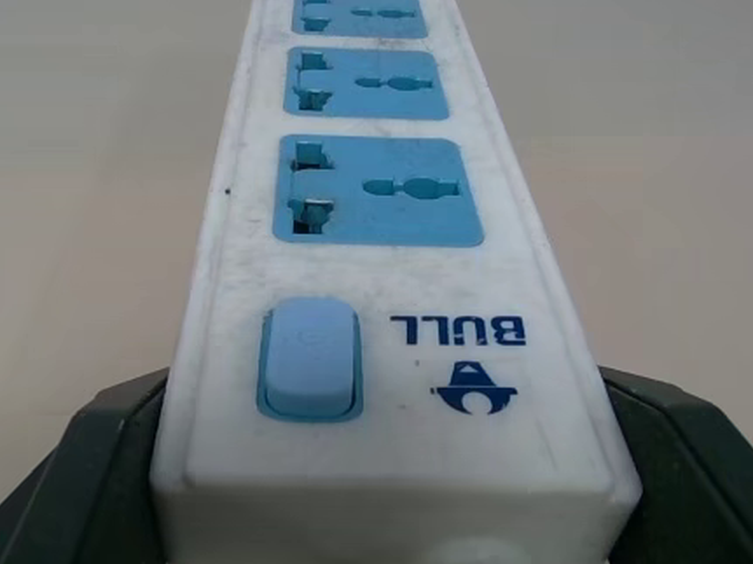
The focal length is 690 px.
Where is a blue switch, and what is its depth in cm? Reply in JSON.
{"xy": [304, 360], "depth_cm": 8.1}
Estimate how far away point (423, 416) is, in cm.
7.9
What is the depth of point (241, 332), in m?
0.09
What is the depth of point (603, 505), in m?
0.07
